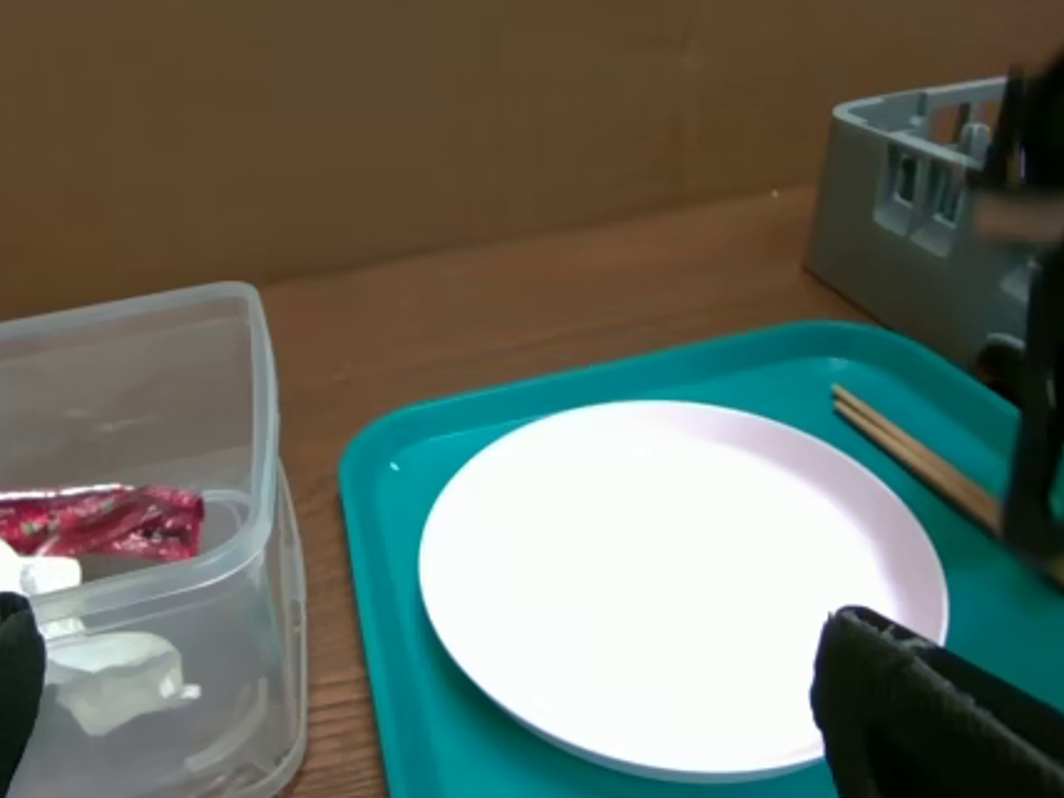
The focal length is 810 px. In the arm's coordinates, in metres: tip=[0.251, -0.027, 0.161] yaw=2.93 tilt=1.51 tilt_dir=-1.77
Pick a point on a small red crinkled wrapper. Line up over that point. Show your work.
Small red crinkled wrapper: pixel (108, 520)
Where the gripper would land: below the picture
Gap right in the picture ≈ -0.147 m
Gap up in the picture ≈ 0.185 m
Picture right, in the arm's axes = (cos(yaw), sin(yaw)) = (cos(2.93), sin(2.93)) = (-0.978, 0.210)
Picture up, in the arm's axes = (-sin(yaw), cos(yaw)) = (-0.210, -0.978)
Move = gap right × picture right + gap up × picture up = -0.147 × (-0.978, 0.210) + 0.185 × (-0.210, -0.978) = (0.105, -0.212) m
Target = tip + move = (0.251, -0.027) + (0.105, -0.212) = (0.356, -0.239) m
Distance to move = √(0.105² + (-0.212)²) = 0.237 m
Lined up to begin with (within 0.02 m)? 0.237 ≥ 0.02, so no
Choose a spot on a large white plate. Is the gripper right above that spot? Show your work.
Large white plate: pixel (660, 533)
Where the gripper would land: below the picture
Gap right in the picture ≈ 0.078 m
Gap up in the picture ≈ 0.186 m
Picture right, in the arm's axes = (cos(yaw), sin(yaw)) = (cos(2.93), sin(2.93)) = (-0.978, 0.210)
Picture up, in the arm's axes = (-sin(yaw), cos(yaw)) = (-0.210, -0.978)
Move = gap right × picture right + gap up × picture up = 0.078 × (-0.978, 0.210) + 0.186 × (-0.210, -0.978) = (-0.115, -0.166) m
Target = tip + move = (0.251, -0.027) + (-0.115, -0.166) = (0.136, -0.193) m
Distance to move = √((-0.115)² + (-0.166)²) = 0.202 m
Lined up (within 0.02 m)? 0.202 ≥ 0.02, so no
